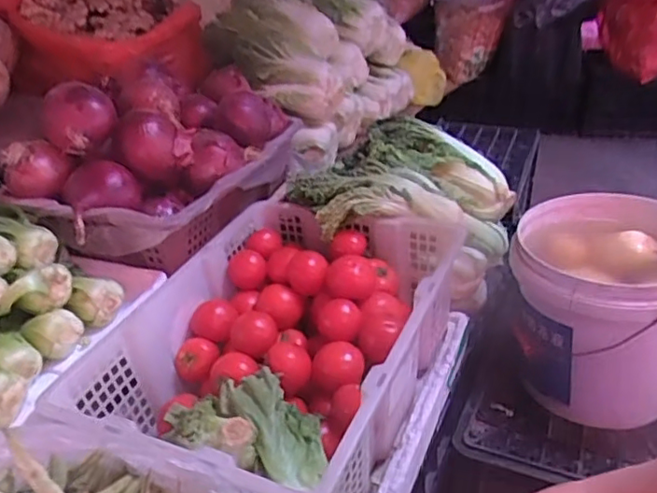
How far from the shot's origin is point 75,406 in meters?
0.683

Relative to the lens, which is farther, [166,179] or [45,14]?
[45,14]

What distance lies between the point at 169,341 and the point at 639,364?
24.71 inches

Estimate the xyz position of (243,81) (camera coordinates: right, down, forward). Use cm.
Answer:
(-16.1, -31.0, 112.8)

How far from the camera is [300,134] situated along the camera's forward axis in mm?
1212

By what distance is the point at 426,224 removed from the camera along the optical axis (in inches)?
34.86

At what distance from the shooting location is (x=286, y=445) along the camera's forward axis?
626 mm

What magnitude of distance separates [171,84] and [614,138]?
2152 millimetres

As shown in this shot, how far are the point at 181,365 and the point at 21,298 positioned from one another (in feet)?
0.699

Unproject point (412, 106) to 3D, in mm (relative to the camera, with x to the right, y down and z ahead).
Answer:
(240, -396, 1704)

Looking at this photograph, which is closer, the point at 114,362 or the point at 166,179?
the point at 114,362

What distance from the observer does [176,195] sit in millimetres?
993

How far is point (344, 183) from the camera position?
0.909 m

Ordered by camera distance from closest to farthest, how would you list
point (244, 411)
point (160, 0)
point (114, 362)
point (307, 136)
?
1. point (244, 411)
2. point (114, 362)
3. point (307, 136)
4. point (160, 0)

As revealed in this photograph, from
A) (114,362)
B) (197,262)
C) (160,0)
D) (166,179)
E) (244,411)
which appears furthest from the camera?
(160,0)

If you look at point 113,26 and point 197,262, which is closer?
point 197,262

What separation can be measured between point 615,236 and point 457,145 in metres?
0.292

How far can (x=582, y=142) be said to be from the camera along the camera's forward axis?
2.567 meters

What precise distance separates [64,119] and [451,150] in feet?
2.000

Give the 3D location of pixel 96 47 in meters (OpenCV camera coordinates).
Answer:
(-0.461, -0.396, 1.193)

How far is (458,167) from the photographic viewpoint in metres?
1.009

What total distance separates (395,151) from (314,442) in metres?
0.529

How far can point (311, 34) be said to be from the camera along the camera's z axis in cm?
132.9
